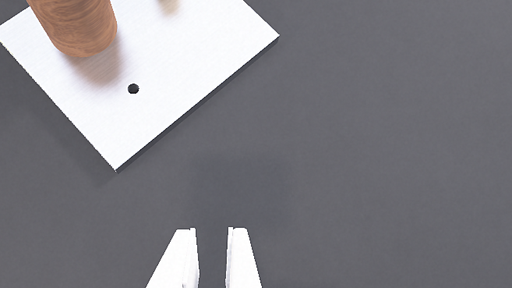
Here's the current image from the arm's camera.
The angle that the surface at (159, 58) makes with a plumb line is 90°.
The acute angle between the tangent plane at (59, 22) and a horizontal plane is 90°.
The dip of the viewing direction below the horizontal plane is 71°.
